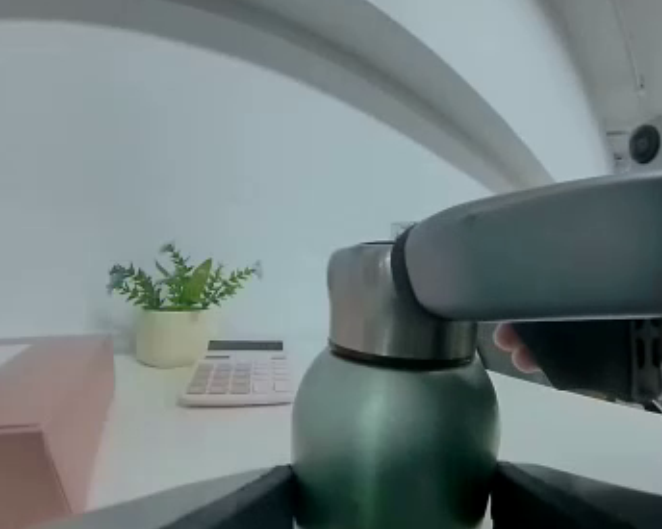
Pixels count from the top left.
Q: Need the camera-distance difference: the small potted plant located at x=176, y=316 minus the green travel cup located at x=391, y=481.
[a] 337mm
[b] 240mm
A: [a]
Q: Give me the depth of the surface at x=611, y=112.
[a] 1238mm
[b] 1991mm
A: [b]
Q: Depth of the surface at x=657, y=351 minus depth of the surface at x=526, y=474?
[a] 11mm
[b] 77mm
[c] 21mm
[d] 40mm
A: [c]
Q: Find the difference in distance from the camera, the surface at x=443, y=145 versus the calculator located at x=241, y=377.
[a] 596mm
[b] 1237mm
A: [a]
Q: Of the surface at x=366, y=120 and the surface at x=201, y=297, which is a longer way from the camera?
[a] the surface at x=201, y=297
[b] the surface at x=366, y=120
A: [b]
